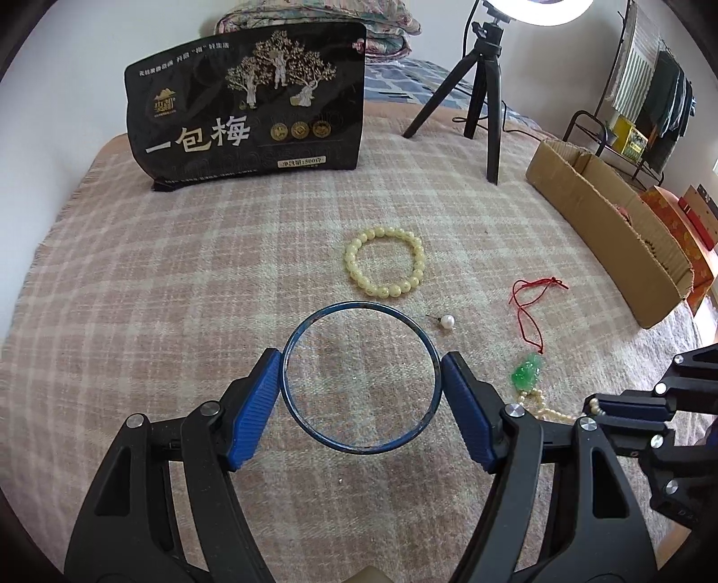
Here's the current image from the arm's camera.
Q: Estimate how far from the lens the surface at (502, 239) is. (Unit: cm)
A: 22.2 cm
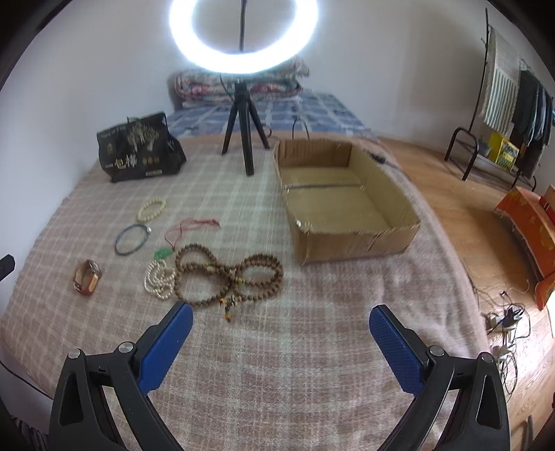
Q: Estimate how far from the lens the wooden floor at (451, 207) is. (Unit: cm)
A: 92.0 cm
